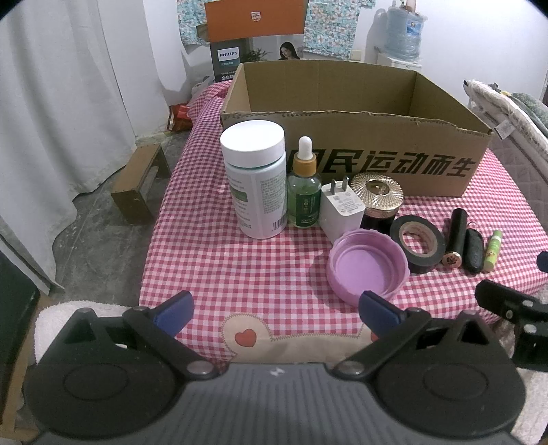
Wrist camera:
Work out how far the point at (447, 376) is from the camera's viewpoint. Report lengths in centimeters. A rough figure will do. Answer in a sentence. From where the picture was taken, the point at (447, 376) is about 5 cm away.
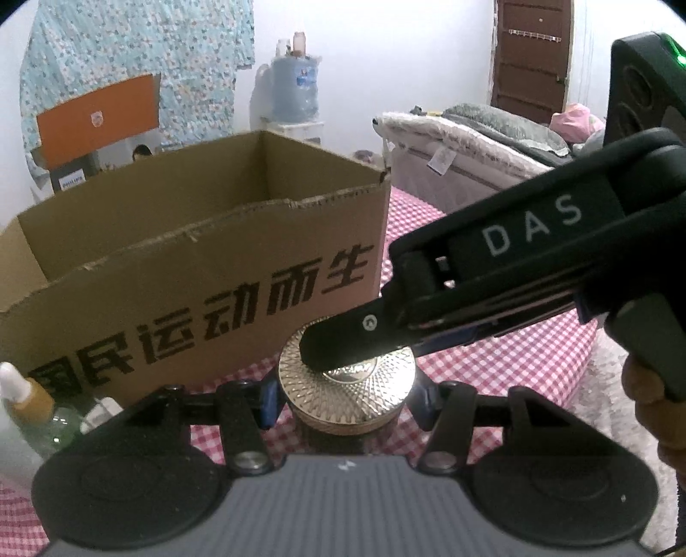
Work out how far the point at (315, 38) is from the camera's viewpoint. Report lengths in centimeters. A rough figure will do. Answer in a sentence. From where the picture was taken, the point at (315, 38) is about 142 cm away.
